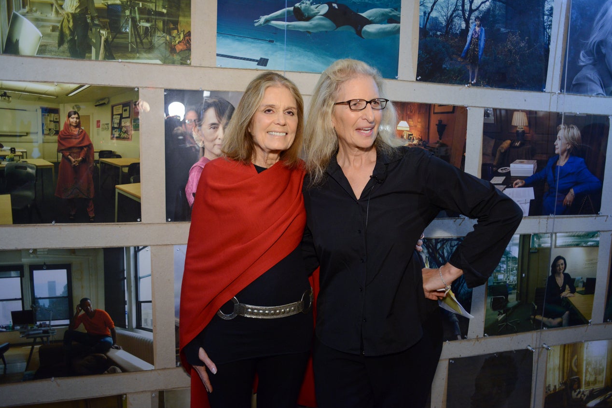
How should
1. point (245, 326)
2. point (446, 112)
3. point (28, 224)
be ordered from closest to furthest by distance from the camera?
1. point (245, 326)
2. point (28, 224)
3. point (446, 112)

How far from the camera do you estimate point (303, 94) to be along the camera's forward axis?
6.66 ft

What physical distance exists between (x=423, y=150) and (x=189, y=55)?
1.16m

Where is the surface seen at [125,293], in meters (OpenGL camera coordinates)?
(-0.87, -0.44, -1.94)

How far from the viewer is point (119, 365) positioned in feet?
6.43

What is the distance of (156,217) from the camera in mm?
1930

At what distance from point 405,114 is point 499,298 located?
1246 millimetres

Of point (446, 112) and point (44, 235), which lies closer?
point (44, 235)

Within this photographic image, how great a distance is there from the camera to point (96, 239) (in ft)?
6.12

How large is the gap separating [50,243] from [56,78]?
2.43 feet

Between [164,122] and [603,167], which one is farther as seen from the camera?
[603,167]

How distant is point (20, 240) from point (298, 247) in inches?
49.7

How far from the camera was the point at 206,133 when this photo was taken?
1.92 m

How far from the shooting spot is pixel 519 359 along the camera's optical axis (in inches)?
98.0

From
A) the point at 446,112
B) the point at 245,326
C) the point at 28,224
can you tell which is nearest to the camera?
the point at 245,326

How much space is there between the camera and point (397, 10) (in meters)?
2.08

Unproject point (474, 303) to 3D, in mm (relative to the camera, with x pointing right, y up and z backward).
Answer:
(997, -589, -2370)

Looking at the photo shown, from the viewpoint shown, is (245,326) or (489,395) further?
(489,395)

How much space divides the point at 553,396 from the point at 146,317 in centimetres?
252

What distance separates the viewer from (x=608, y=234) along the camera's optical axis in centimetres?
254

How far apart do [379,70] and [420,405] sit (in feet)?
5.18

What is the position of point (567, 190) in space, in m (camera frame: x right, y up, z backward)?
(1.58, 0.08, -2.43)

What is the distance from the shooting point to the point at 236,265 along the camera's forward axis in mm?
1514
